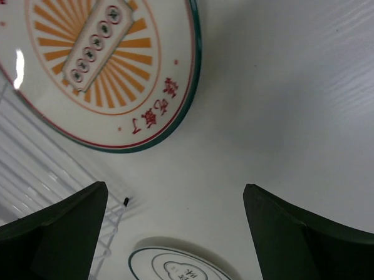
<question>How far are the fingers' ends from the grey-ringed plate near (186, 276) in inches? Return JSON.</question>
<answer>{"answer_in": 11.4}</answer>
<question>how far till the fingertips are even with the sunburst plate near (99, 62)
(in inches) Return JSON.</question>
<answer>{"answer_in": 4.6}</answer>
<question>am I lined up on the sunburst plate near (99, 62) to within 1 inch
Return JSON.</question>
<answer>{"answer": false}</answer>
